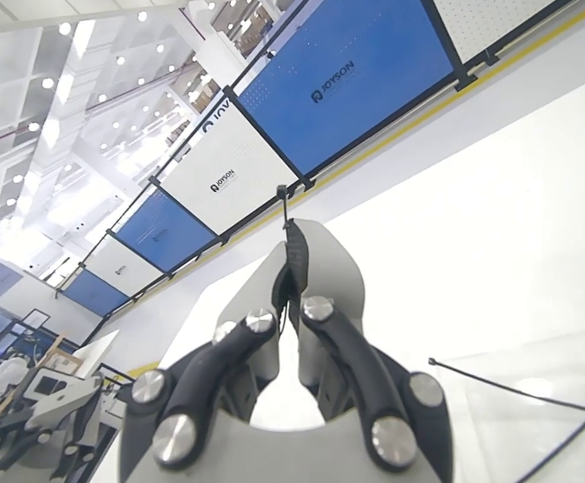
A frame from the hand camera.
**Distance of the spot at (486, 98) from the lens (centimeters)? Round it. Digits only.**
162

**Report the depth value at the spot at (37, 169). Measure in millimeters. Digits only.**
5260

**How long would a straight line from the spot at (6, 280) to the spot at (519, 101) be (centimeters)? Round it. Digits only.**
638

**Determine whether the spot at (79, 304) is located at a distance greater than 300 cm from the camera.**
yes

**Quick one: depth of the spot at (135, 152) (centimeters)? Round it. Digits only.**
586

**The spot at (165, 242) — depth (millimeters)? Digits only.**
3780

